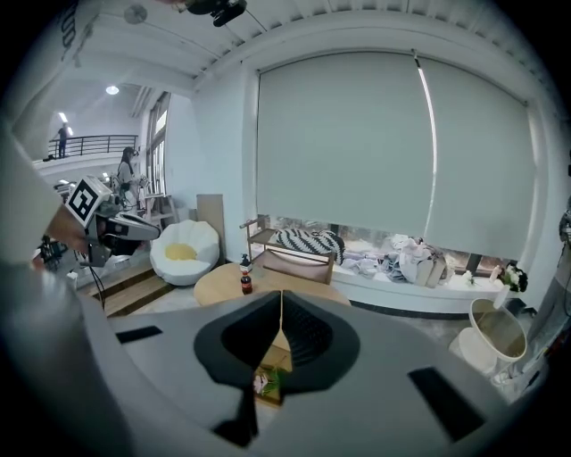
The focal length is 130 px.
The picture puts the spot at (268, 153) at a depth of 134 cm.
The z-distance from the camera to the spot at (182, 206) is 209 cm.
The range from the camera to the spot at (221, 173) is 145 cm.
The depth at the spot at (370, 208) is 103 cm.
